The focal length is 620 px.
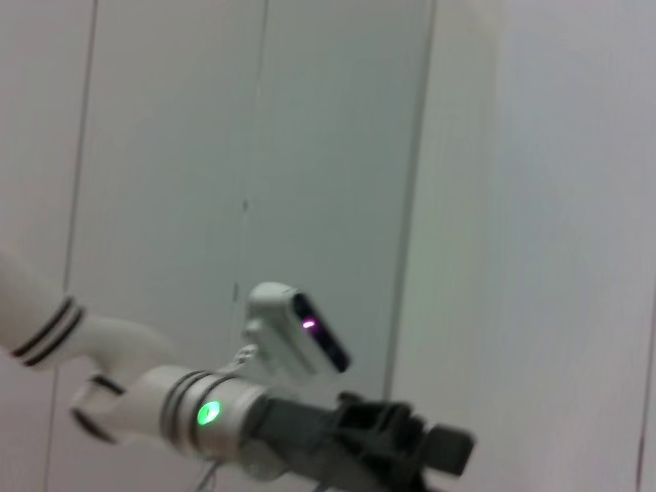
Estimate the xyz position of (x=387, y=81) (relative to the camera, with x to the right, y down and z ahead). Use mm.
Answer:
(126, -397, 1480)

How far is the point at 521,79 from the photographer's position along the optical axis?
2.969 ft

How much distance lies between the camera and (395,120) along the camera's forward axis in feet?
4.865

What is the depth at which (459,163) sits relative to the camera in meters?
1.242

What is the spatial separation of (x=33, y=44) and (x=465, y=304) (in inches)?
44.23

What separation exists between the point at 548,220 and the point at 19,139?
119.4cm

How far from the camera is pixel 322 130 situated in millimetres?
1478

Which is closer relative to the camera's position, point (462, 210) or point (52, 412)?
point (462, 210)

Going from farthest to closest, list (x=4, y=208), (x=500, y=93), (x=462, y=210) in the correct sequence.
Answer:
(x=4, y=208)
(x=462, y=210)
(x=500, y=93)

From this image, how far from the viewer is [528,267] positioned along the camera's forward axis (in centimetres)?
84.0

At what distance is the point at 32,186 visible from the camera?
4.714ft

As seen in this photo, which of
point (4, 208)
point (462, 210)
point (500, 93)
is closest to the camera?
point (500, 93)

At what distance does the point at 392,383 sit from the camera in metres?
1.489

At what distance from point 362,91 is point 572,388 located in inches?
37.26

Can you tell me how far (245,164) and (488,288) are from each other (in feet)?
2.427

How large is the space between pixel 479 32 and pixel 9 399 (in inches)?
51.58

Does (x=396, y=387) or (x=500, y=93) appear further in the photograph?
(x=396, y=387)

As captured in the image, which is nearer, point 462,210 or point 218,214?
point 462,210

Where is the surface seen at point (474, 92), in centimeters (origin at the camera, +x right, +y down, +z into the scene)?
(27.0, -30.2, 121.1)

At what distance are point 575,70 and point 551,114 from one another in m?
0.064

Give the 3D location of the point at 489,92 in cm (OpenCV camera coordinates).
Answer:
(27.2, -27.5, 110.1)

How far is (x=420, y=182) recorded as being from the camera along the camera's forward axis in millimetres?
1442

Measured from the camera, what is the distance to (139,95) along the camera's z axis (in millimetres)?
1452
